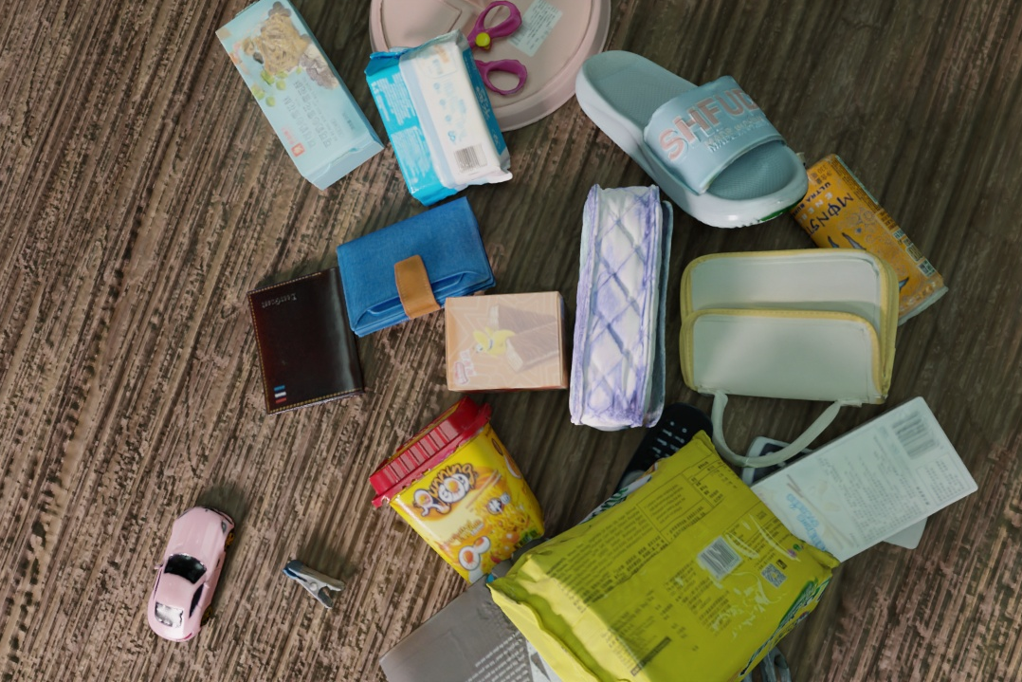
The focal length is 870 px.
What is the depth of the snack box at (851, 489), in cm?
69.6
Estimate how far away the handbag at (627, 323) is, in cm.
70.5
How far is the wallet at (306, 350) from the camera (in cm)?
80.5
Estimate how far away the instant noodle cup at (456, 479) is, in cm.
72.9
